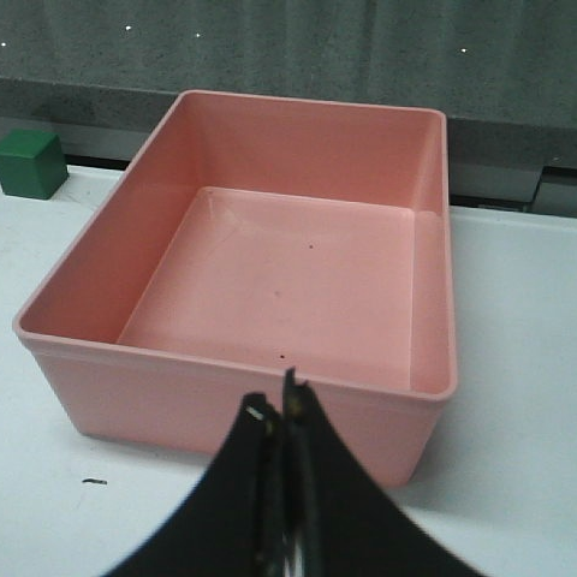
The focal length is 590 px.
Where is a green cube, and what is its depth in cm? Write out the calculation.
Location: (28, 159)
Edge pixels: (18, 130), (40, 199)
Size in the image = √((40 - 18)² + (199 - 130)²) = 72 px
Actual size ≈ 7.2 cm
Distance from the camera = focal length · actual size / size in the image = 590 · 7.2 / 72 = 59.0 cm
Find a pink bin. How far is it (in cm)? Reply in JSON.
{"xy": [271, 235], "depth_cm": 54.3}
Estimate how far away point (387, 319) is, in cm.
46.5
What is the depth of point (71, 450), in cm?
38.4
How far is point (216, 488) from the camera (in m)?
0.080
